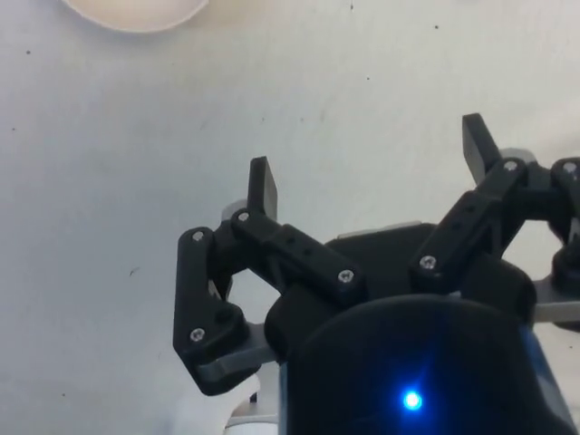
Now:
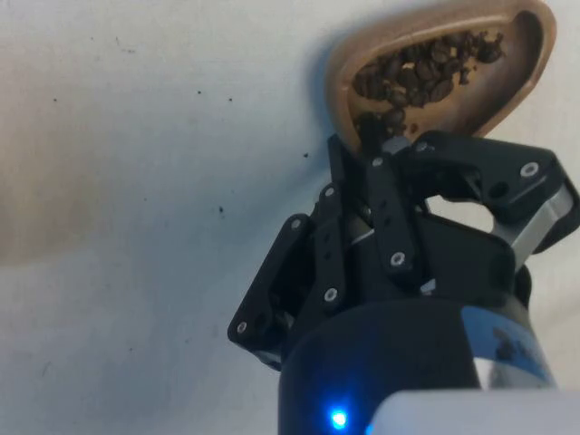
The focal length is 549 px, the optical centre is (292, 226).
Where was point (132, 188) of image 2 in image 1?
out of view
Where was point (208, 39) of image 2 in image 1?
out of view
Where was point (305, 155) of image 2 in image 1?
out of view
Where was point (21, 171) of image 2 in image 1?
out of view
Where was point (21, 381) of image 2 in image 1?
[184, 136]
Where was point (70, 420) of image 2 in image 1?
[206, 179]
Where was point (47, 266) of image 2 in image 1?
[230, 37]
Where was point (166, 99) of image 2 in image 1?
out of view
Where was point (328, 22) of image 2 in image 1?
out of view
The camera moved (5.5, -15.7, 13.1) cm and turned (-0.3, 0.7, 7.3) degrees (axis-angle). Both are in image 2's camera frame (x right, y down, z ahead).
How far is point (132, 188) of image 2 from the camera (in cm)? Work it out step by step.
Match in image 1: out of view, so can't triangulate
Depth by eye ≈ 26.3 cm
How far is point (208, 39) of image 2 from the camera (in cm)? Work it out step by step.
Match in image 1: out of view, so can't triangulate
Depth by eye ≈ 22.7 cm
